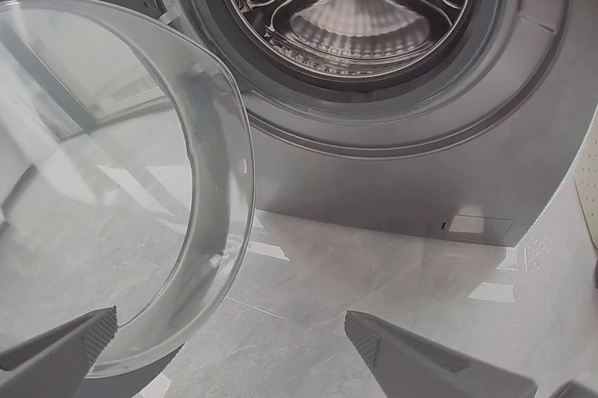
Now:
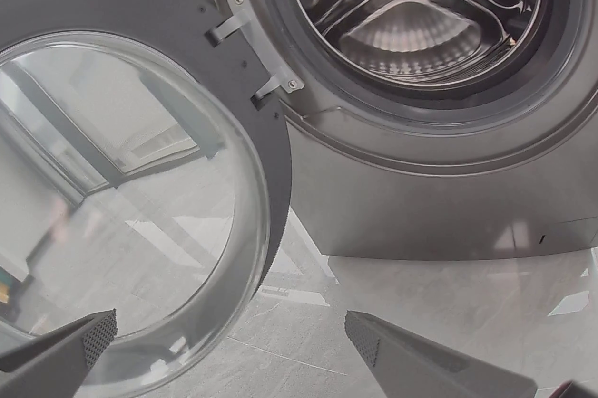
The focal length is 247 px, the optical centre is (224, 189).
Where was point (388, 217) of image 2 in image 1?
[302, 183]
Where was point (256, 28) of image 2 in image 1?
[184, 23]
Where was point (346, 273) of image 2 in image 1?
[273, 226]
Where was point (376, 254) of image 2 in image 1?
[298, 213]
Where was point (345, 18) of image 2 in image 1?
out of view
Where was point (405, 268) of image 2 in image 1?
[322, 229]
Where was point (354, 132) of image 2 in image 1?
[267, 111]
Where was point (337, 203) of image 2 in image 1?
[260, 167]
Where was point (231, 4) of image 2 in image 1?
[165, 1]
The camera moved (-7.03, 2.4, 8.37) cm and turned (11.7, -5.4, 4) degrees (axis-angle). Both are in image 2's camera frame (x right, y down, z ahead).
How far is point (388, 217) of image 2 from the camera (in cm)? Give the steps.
Match in image 1: (302, 183)
Lens distortion: too large to triangulate
Depth by eye ≈ 34.9 cm
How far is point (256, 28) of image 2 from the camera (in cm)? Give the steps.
Match in image 1: (184, 23)
Lens distortion: too large to triangulate
Depth by eye ≈ 24.0 cm
